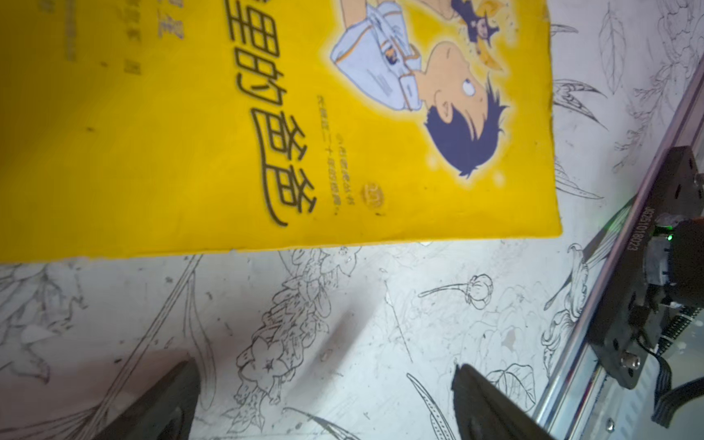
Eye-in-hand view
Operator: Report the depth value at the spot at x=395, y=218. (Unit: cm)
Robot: 12.5
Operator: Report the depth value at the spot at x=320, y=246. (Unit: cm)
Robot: 11.1
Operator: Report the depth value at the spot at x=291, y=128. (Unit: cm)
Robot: 9.7
